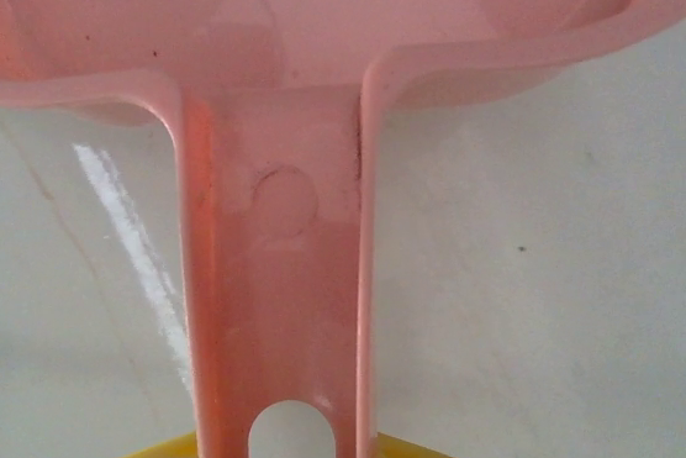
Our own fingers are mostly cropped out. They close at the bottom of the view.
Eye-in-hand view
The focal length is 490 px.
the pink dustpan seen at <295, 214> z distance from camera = 7.0 cm.
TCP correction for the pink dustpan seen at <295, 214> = 0.0 cm to the left; 4.9 cm up.
